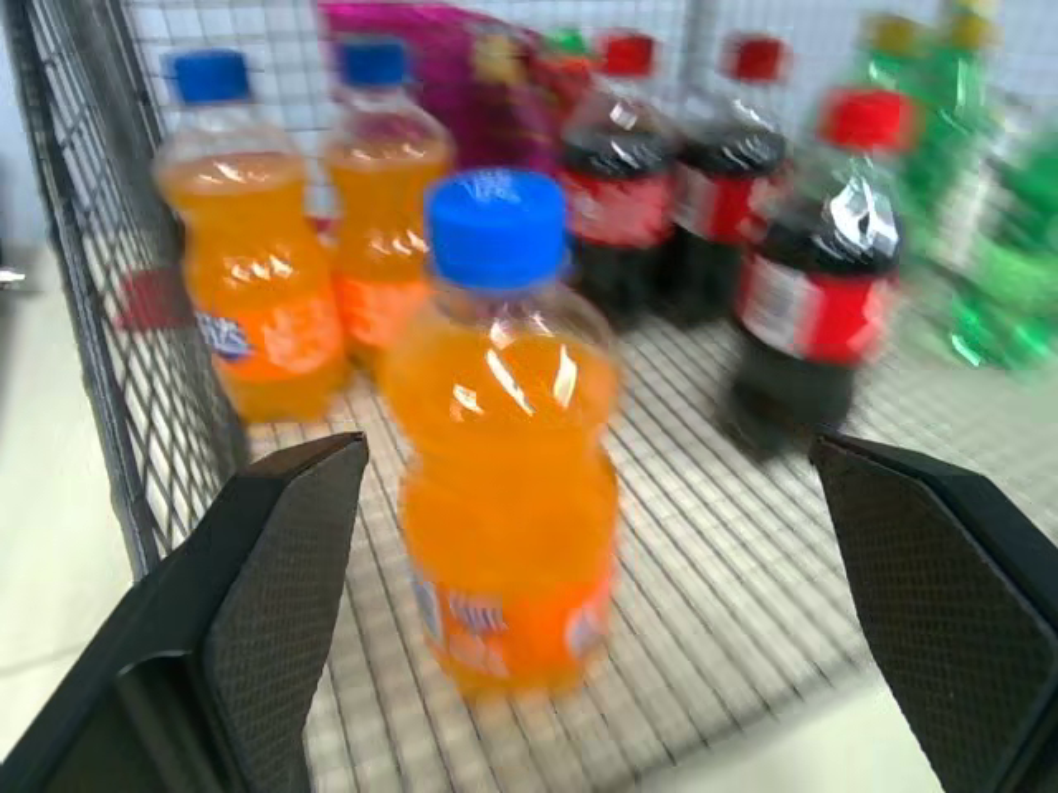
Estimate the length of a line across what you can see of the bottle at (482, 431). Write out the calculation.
True span ≈ 4.6 cm
Edges: (409, 437), (606, 423)
Span in pixels = √((606 − 409)² + (437 − 423)²) = 197 px
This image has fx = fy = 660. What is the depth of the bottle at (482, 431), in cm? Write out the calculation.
Depth = focal length × true span ÷ span in pixels = 660 × 4.6 ÷ 197 = 15.4 cm
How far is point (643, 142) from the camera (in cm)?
32.0
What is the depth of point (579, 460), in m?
0.157
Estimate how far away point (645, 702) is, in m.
0.207
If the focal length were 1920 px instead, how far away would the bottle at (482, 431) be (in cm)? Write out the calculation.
Depth = focal length × true span ÷ span in pixels = 1920 × 4.6 ÷ 197 = 44.8 cm
